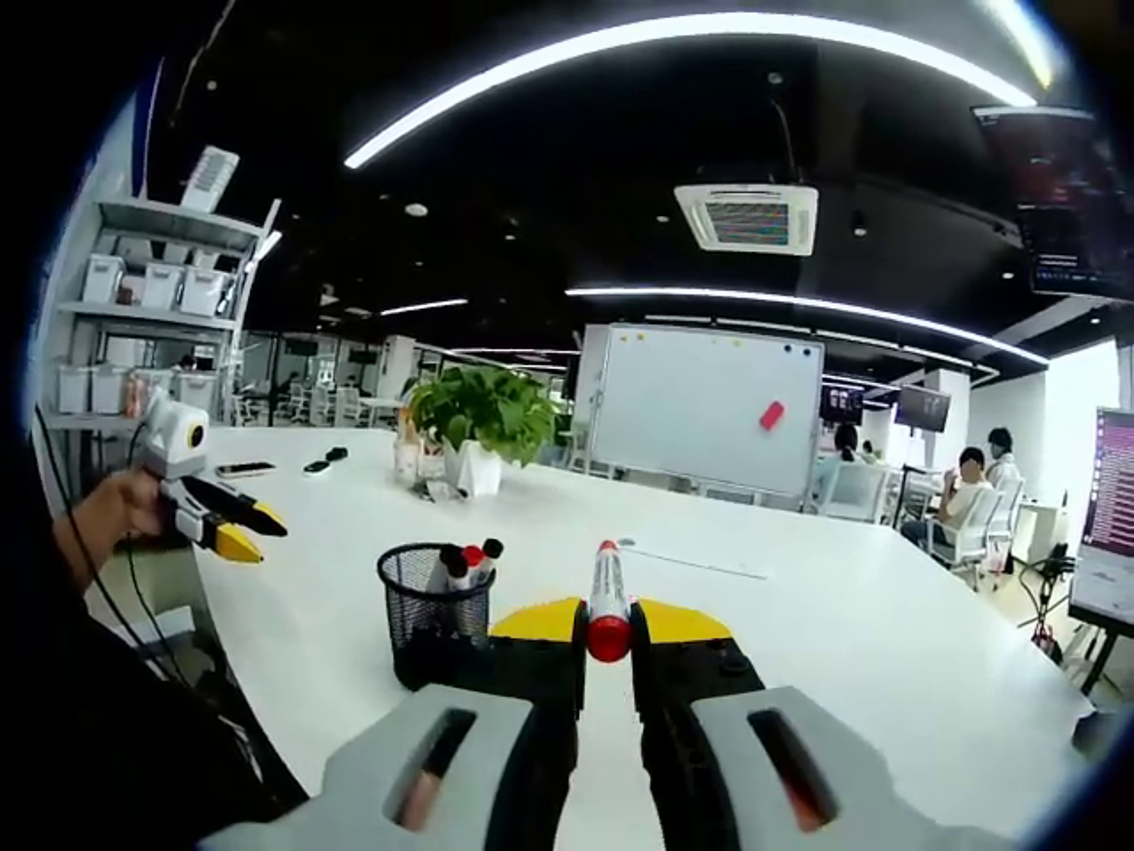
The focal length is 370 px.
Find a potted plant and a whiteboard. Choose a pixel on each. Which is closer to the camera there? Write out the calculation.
Potted plant: pixel (489, 415), depth ≈ 75.6 cm
Whiteboard: pixel (686, 398), depth ≈ 143.4 cm
Comparison: 75.6 < 143.4
Answer: potted plant
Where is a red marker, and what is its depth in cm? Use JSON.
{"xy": [608, 612], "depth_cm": 10.2}
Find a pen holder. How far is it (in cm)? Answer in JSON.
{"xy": [438, 628], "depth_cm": 20.7}
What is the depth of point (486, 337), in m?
5.127
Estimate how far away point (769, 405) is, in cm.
129.2
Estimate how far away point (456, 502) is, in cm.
74.4
